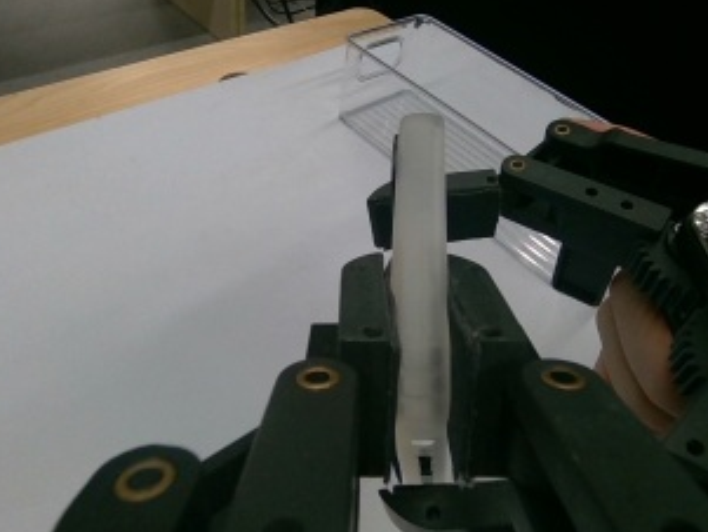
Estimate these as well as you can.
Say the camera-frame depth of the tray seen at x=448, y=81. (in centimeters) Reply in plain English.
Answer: It's 52.3 centimetres away.
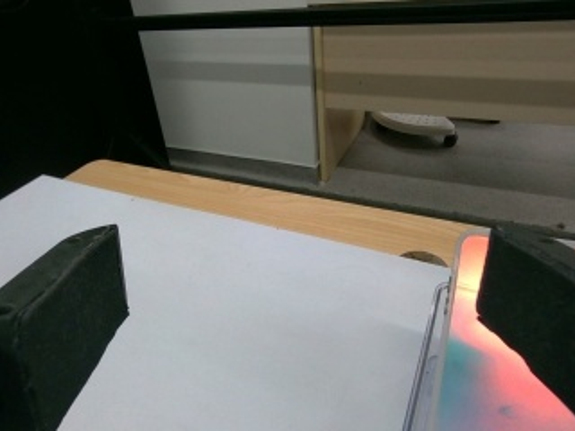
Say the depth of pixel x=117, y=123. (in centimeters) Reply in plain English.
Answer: It's 146.4 centimetres away.
